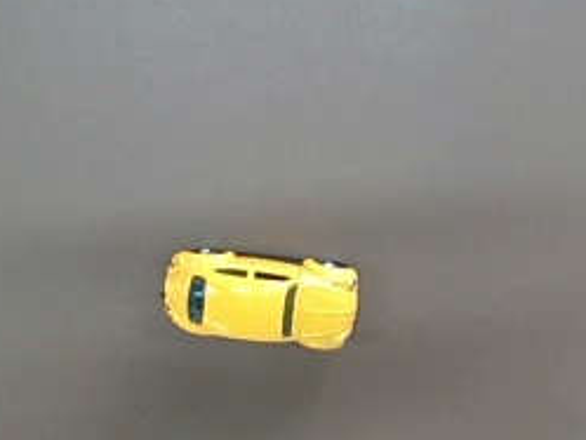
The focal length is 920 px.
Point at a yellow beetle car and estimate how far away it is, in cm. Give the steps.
Pixel: (245, 297)
Endpoints: (166, 288), (355, 309)
Apparent size = √((355 - 166)² + (309 - 288)²) = 190 px
True size ≈ 10.3 cm
Distance = focal length · true size / apparent size = 920 · 10.3 / 190 = 49.9 cm
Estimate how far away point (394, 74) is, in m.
0.494
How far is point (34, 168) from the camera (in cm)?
50.4
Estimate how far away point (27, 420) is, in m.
0.529
